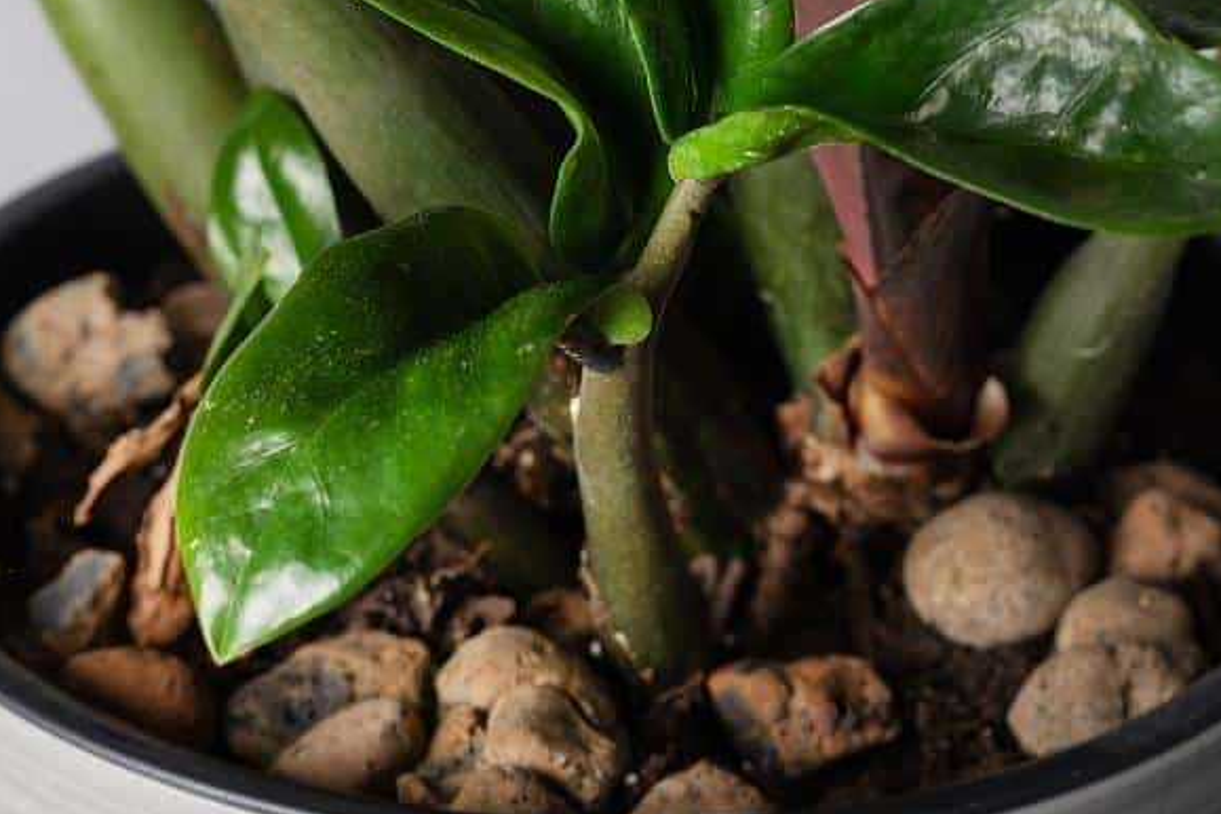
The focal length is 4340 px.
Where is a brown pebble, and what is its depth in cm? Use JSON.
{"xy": [321, 688], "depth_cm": 49.1}
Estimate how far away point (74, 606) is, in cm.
50.2
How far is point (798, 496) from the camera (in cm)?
52.2
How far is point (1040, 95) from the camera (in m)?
0.388
